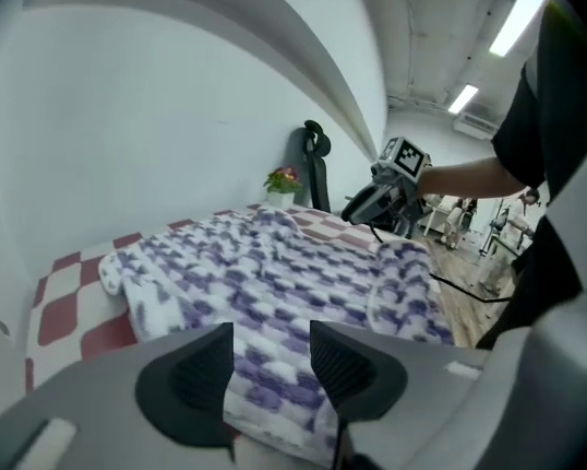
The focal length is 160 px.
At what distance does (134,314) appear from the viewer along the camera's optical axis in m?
0.08

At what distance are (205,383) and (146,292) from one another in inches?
3.76

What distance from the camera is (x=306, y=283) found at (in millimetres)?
216

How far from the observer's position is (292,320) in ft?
0.52

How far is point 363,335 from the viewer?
0.240ft

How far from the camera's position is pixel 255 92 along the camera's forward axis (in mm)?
484

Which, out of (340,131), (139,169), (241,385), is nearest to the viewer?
(241,385)

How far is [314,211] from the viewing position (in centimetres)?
63.5

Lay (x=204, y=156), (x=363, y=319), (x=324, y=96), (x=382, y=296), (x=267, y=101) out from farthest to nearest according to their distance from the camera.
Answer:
(x=324, y=96)
(x=267, y=101)
(x=204, y=156)
(x=382, y=296)
(x=363, y=319)

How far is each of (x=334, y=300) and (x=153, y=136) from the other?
1.637 ft

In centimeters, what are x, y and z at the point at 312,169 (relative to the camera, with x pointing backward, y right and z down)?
(-66.8, 8.3, -27.2)

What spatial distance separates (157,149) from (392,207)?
54.4 cm

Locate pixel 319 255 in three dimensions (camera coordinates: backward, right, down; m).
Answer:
(-0.297, 0.047, 0.037)

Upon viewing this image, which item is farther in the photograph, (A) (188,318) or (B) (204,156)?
(B) (204,156)

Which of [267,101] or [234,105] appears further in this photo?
[267,101]

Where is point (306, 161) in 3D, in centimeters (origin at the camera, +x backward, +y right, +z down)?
(-94.4, 8.0, -44.1)

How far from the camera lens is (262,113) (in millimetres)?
548

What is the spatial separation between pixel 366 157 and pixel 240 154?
2.87 metres

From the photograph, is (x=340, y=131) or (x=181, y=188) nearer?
(x=181, y=188)

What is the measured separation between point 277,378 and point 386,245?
29.3 cm

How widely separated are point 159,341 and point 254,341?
9.3 centimetres

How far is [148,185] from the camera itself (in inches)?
11.89

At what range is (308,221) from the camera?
0.52 meters
